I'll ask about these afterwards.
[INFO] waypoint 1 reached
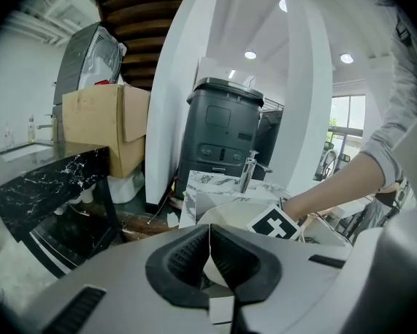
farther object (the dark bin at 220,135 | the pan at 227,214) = the dark bin
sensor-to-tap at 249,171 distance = 427 mm
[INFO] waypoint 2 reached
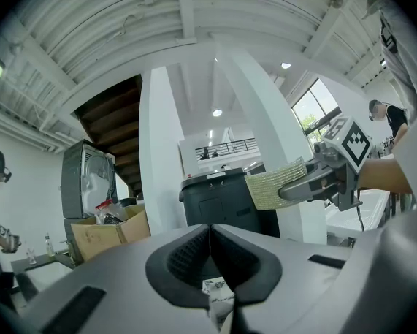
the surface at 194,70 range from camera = 3361 mm
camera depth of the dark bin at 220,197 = 783 mm
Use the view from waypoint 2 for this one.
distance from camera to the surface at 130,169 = 2173 mm
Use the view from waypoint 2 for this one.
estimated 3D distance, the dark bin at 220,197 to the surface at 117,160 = 2361 mm
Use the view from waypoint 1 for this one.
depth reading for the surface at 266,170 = 325 mm
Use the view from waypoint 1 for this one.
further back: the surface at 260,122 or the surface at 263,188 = the surface at 260,122
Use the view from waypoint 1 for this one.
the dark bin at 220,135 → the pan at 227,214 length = 542 mm
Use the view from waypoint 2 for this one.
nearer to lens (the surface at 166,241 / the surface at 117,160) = the surface at 166,241
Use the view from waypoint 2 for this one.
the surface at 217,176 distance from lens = 762 mm
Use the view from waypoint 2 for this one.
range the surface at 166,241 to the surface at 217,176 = 699 mm
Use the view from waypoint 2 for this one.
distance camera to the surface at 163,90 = 1703 mm
